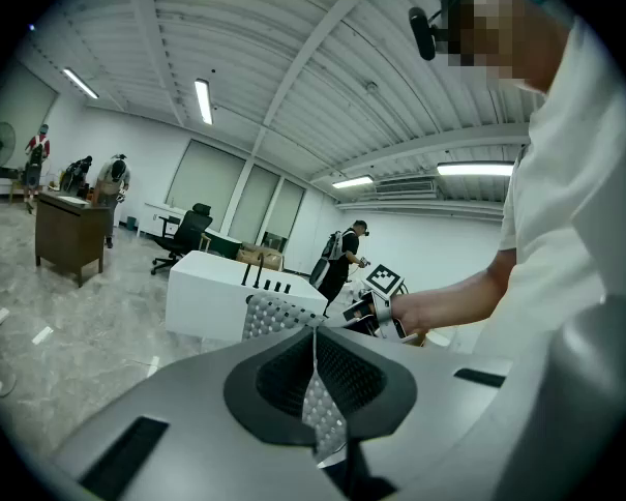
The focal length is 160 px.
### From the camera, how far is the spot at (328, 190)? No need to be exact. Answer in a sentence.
The spot at (328, 190) sits about 4.7 meters away.

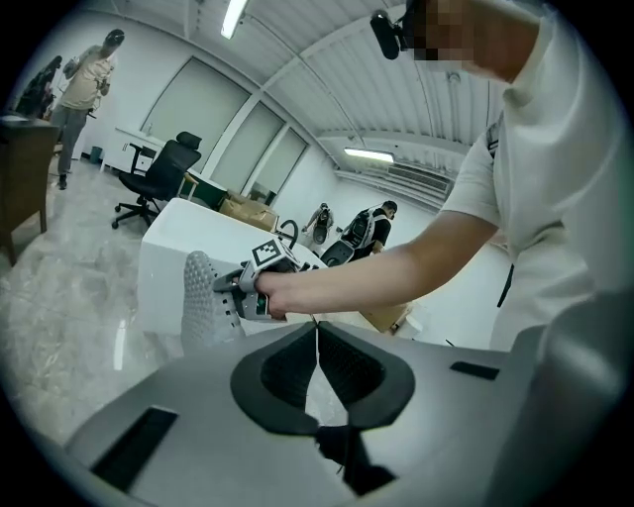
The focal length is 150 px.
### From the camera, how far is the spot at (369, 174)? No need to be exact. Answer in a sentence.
The spot at (369, 174) sits about 3.6 meters away.

